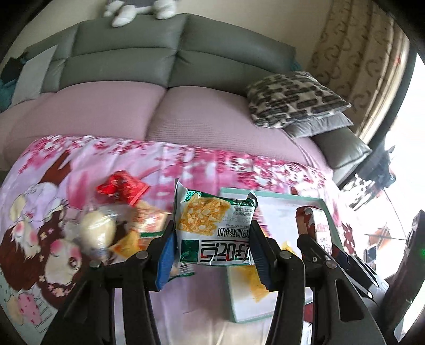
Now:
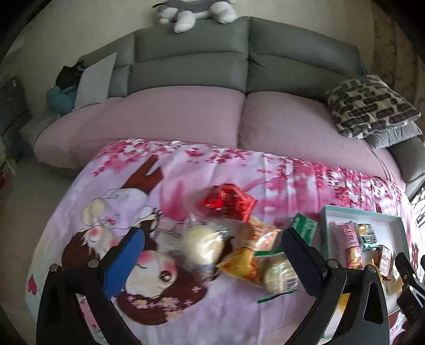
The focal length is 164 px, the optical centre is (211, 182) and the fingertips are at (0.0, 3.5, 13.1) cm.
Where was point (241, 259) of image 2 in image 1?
[127, 240]
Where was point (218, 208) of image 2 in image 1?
[110, 194]
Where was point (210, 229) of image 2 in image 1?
[100, 213]
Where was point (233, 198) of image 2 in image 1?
[121, 184]
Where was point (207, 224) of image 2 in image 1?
[99, 209]
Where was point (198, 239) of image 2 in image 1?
[89, 224]
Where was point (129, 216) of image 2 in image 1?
[43, 208]
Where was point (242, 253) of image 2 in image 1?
[129, 234]
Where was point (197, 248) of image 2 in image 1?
[88, 232]
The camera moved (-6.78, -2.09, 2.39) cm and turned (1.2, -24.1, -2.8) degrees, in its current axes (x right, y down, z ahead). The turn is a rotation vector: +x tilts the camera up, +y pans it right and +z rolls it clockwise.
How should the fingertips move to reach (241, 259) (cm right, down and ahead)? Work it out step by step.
Match in image 1: (127, 240)
Lens distortion: too large to triangulate
Depth ≈ 19.2 cm
Right of the camera ≈ 3.8 cm
Down from the camera ≈ 9.9 cm
From the fingertips = (right, down, depth) - fingertips = (3.8, 9.9, 19.2) - (0.0, 3.5, 13.1) = (3.8, 6.4, 6.1) cm
Between the fingers? no
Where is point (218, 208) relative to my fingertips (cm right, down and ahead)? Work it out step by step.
Match in image 1: (110, 194)
Lens distortion: too large to triangulate
Depth ≈ 24.9 cm
Right of the camera = (x - centre x) · depth / focal length = (218 - 211) · 24.9 / 164 = 1.1 cm
Down from the camera = (y - centre y) · depth / focal length = (208 - 182) · 24.9 / 164 = 3.9 cm
From the fingertips = (right, down, depth) - fingertips = (1.1, 3.9, 24.9) - (0.0, 3.5, 13.1) = (1.1, 0.4, 11.8) cm
Between the fingers? no
